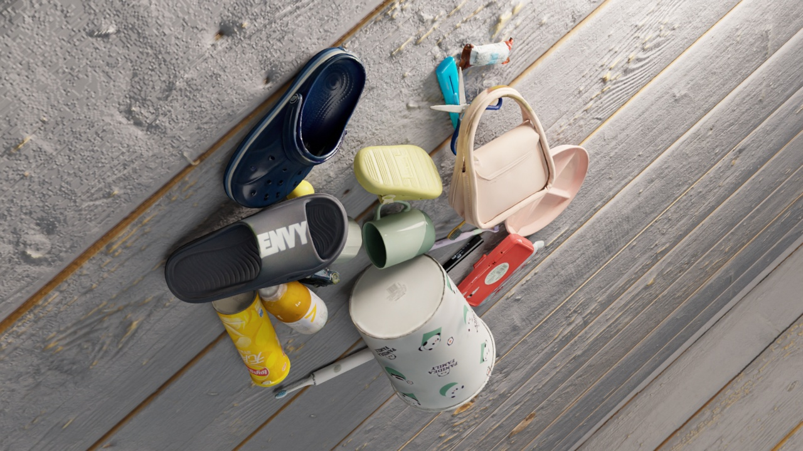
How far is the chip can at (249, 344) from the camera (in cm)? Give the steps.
Edge pixels: (233, 295), (279, 383)
Real size across the line of sight ≈ 16.2 cm
Size in pixels = √((279 - 233)² + (383 - 295)²) = 99 px
Focal length ≈ 580 px
Distance from the camera = focal length × real size / size in pixels = 580 × 16.2 / 99 = 94.9 cm
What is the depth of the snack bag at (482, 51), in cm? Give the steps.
Edge pixels: (460, 57), (510, 50)
Real size across the line of sight ≈ 7.9 cm
Size in pixels = √((510 - 460)² + (57 - 50)²) = 50 px
Distance from the camera = focal length × real size / size in pixels = 580 × 7.9 / 50 = 91.6 cm
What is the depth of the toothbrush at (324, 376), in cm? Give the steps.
Edge pixels: (274, 397), (371, 352)
Real size across the line of sight ≈ 21.6 cm
Size in pixels = √((371 - 274)² + (397 - 352)²) = 107 px
Distance from the camera = focal length × real size / size in pixels = 580 × 21.6 / 107 = 117.1 cm
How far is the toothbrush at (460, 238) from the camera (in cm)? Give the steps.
Edge pixels: (432, 245), (499, 226)
Real size across the line of sight ≈ 13.8 cm
Size in pixels = √((499 - 432)² + (245 - 226)²) = 70 px
Distance from the camera = focal length × real size / size in pixels = 580 × 13.8 / 70 = 114.3 cm
